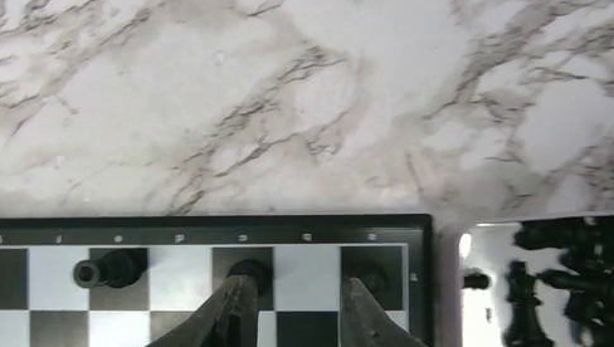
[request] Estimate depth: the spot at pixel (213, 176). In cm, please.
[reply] Approximately 29.0cm.
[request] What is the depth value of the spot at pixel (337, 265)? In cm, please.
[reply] 26.4cm.
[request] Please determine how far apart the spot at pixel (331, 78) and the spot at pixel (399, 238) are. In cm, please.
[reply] Best guess: 9.1cm.
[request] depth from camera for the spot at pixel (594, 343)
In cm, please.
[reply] 25.7cm from the camera.
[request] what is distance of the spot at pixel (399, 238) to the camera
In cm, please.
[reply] It's about 26.4cm away.
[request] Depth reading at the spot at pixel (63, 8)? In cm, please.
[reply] It's roughly 30.6cm from the lens.
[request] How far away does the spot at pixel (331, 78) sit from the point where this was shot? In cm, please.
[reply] Somewhere near 29.1cm.
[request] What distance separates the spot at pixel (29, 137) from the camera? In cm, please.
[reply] Roughly 30.0cm.
